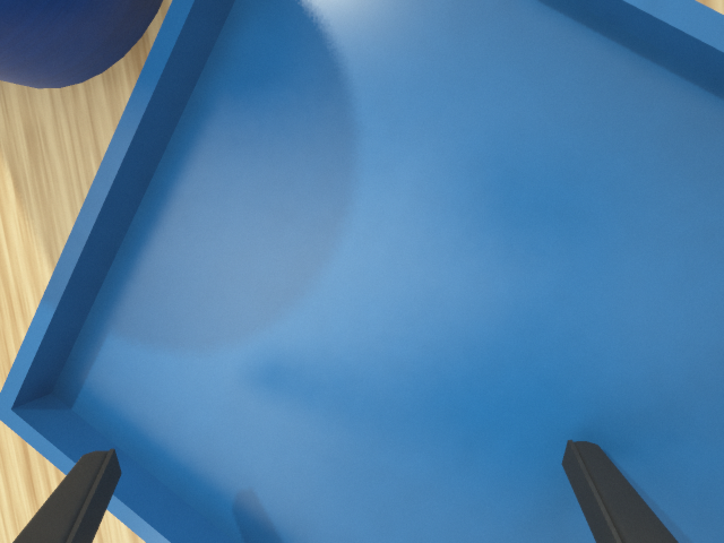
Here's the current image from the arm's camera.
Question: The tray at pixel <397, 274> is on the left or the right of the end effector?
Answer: right

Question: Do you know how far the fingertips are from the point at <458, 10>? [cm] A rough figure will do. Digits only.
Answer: 9

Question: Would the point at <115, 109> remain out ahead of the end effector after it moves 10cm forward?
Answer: no

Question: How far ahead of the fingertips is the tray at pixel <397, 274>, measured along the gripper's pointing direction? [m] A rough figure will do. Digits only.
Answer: 0.03

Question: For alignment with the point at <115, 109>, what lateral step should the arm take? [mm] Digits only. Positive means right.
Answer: -57

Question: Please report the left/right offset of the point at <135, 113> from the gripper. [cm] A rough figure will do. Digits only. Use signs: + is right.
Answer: -4

